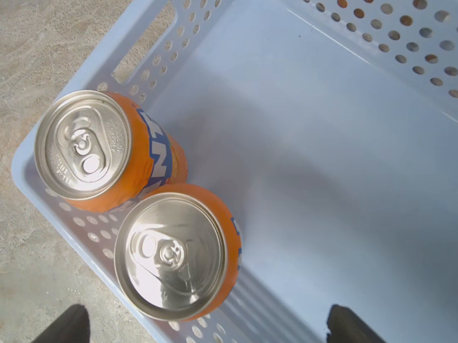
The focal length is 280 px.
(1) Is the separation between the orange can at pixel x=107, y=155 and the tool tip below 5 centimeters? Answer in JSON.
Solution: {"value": false}
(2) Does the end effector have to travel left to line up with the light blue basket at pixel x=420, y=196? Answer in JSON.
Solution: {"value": false}
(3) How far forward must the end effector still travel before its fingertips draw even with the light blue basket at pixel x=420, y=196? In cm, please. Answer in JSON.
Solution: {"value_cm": 12.2}
